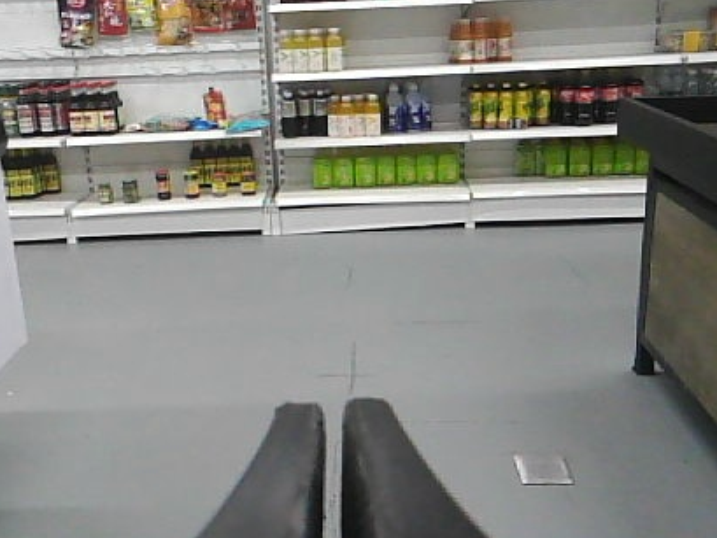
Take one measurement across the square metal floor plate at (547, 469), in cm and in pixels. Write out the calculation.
True size ≈ 11.4 cm
Edges: (518, 469), (570, 469)
Apparent size = 570 - 518 = 52 px
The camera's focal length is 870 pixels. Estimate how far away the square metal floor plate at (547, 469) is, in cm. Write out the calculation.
Depth = focal length × true size / apparent size = 870 × 11.4 / 52 = 190.7 cm
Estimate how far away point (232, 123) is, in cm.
402.7
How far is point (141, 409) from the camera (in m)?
2.306
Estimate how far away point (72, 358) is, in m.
2.659
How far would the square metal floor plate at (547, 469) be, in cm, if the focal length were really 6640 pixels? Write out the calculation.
Depth = focal length × true size / apparent size = 6640 × 11.4 / 52 = 1455.7 cm
